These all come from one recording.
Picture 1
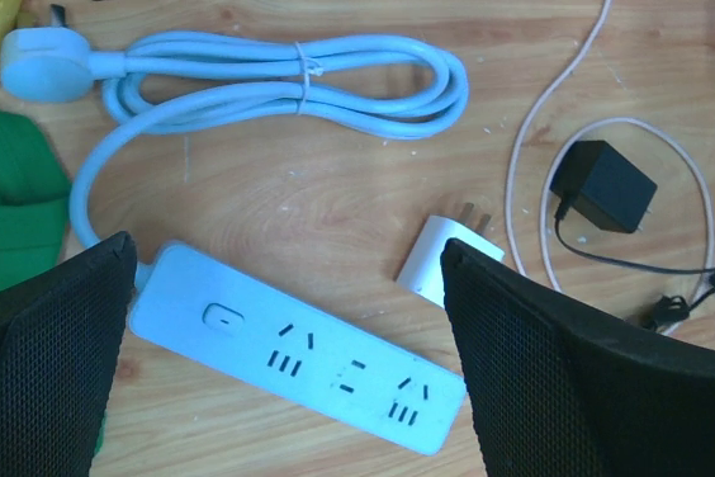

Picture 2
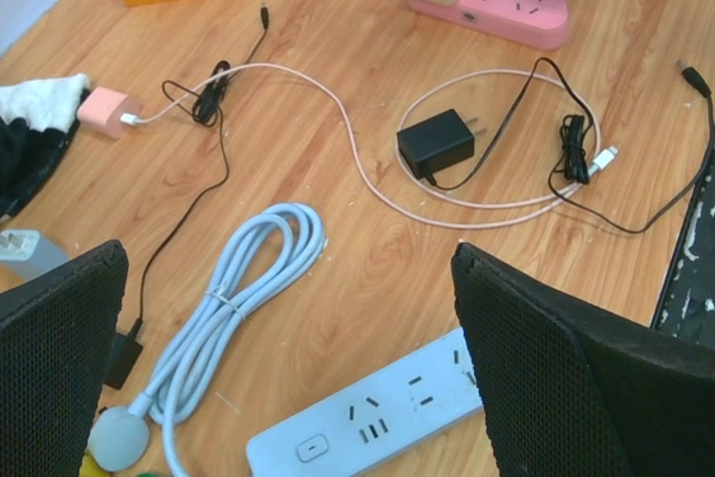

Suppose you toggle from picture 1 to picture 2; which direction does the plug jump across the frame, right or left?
left
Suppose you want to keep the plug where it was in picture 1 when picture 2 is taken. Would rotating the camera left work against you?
no
